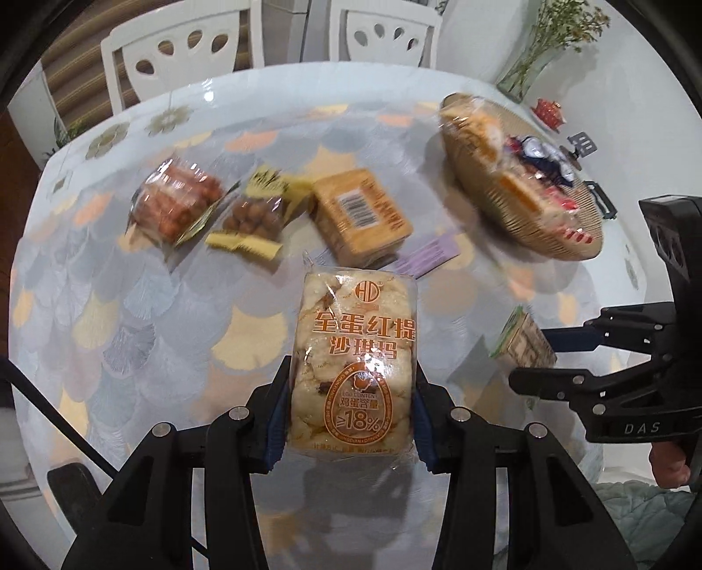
**Question:** Does the photo show an egg cake pack?
**Answer:** Yes.

**Question:** How far back from the lens is the worktop at 144,307 in cm? Number only. Not visible? Then just say "absent".
**Answer:** 17.0

**Question:** Distance of the spot at 424,158 relative to the spot at 381,474 in cm? Number only.
**Answer:** 32.5

